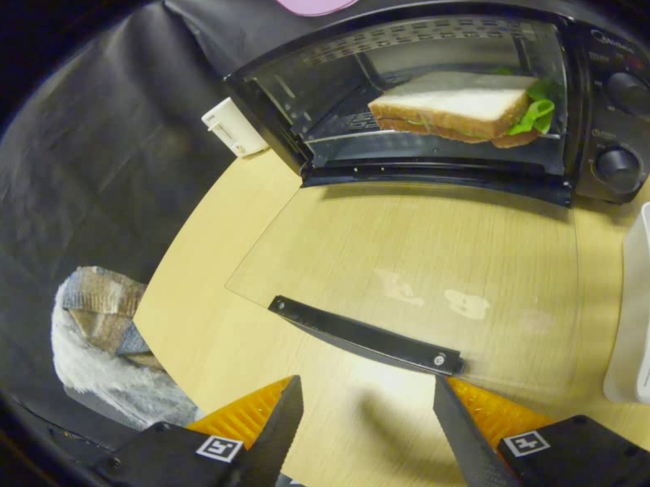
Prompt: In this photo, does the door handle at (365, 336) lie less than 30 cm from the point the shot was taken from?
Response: yes

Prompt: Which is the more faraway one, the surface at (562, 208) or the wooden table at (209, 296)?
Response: wooden table at (209, 296)

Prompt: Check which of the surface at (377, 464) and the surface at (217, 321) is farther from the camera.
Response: surface at (217, 321)

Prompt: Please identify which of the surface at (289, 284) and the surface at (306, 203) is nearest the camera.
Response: surface at (289, 284)

